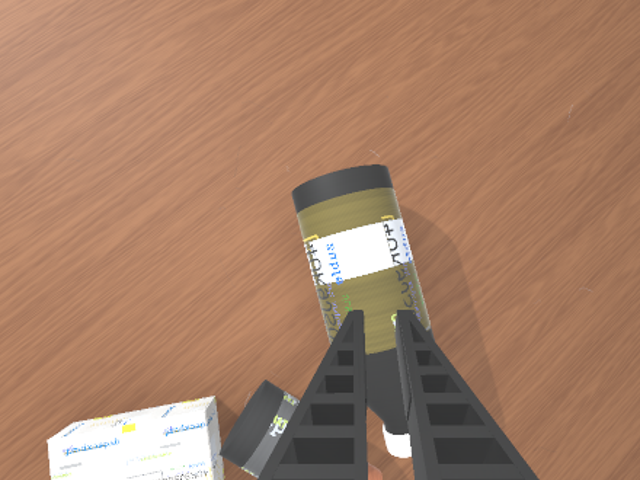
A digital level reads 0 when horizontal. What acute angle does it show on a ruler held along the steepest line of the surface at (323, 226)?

39°

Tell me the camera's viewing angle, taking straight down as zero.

5°

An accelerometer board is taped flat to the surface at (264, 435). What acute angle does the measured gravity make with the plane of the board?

76°

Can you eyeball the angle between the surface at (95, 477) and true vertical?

90°

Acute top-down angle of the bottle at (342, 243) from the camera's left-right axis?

75°

